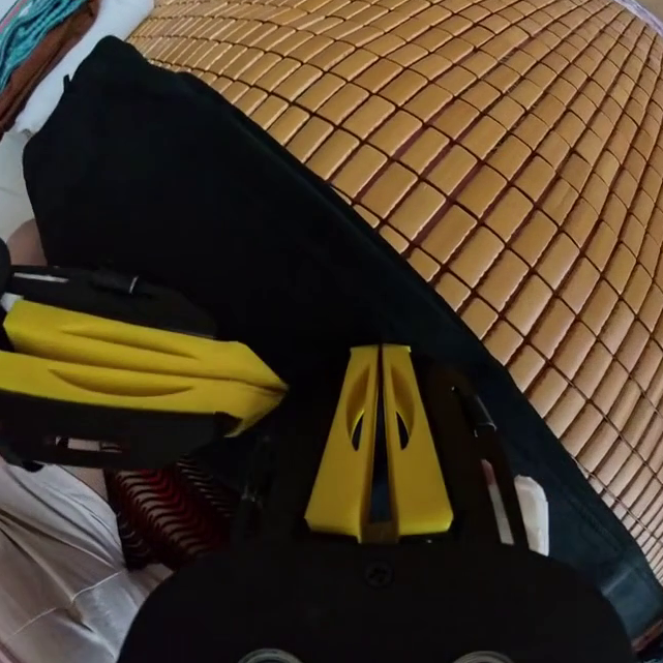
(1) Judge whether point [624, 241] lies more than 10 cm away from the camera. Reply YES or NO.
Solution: YES
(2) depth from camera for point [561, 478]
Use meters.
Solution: ~0.152 m
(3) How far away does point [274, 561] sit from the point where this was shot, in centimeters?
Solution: ~4.6 cm
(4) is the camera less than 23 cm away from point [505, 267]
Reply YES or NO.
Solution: YES
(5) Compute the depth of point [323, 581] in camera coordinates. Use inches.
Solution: ~1.6 in
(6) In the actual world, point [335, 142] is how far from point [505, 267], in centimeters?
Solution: ~15.6 cm
